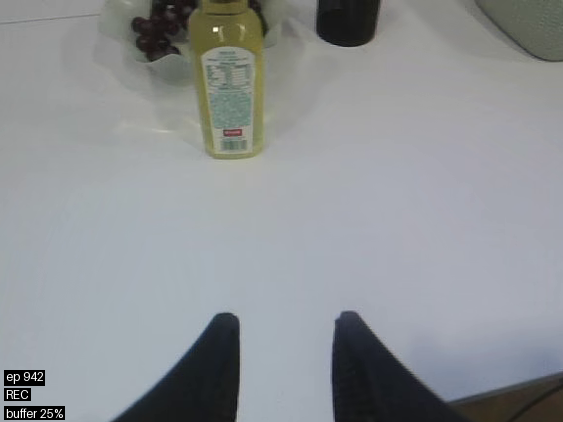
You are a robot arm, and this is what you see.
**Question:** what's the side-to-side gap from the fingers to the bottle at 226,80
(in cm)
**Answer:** left 4.8

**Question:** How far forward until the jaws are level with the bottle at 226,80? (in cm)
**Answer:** 32.9

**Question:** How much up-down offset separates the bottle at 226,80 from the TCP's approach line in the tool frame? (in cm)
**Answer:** up 3.5

